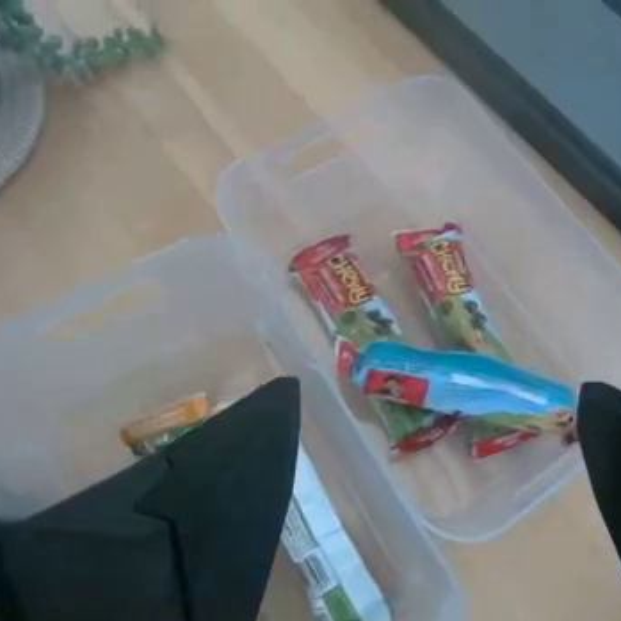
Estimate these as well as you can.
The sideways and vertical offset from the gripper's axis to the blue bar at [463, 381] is 0.027 m to the right and 0.069 m down.
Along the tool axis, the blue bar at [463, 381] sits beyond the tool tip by 0.153 m.
